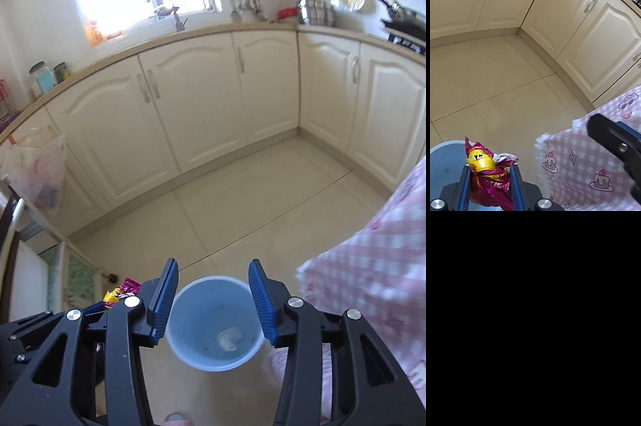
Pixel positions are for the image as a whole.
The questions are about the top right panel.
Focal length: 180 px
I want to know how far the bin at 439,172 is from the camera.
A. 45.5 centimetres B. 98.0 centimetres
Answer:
A.
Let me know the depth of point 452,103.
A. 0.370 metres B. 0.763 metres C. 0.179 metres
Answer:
B.
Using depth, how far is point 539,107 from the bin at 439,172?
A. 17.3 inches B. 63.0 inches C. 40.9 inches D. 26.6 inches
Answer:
D.
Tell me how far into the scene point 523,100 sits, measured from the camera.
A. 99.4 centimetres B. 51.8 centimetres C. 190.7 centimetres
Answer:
A.
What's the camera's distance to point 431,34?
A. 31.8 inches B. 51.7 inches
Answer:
A.
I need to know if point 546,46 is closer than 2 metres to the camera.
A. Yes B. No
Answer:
A.
